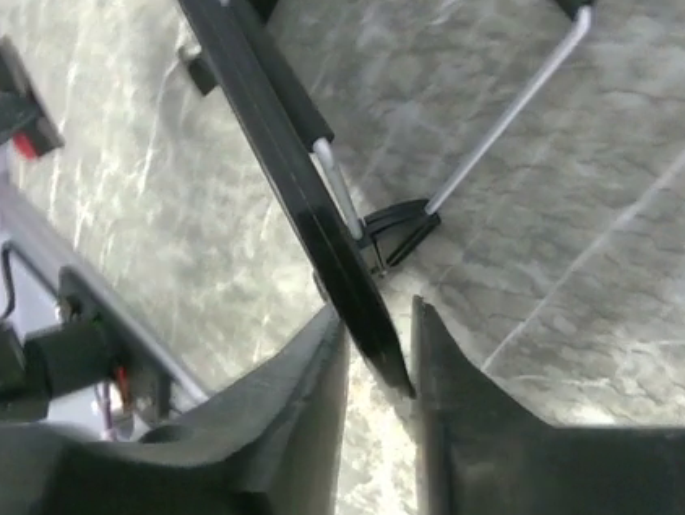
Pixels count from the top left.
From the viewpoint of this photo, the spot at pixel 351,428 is 36.8 cm away.
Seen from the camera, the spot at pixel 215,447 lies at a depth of 6.8 cm.
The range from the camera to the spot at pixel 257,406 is 8.7 cm.
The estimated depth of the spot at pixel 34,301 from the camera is 77.6 cm.
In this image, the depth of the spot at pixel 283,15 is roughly 32.9 cm.
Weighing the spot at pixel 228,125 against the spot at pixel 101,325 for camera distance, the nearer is the spot at pixel 228,125.
